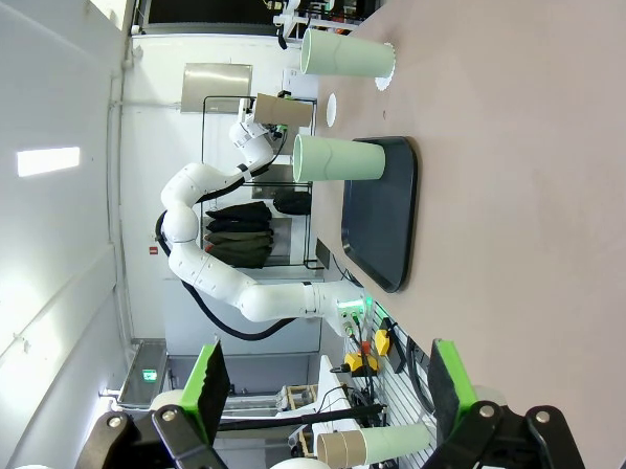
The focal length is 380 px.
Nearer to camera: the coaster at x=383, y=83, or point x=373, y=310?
The coaster at x=383, y=83
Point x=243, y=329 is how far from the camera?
450.1 cm
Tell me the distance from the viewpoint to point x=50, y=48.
203.2 cm
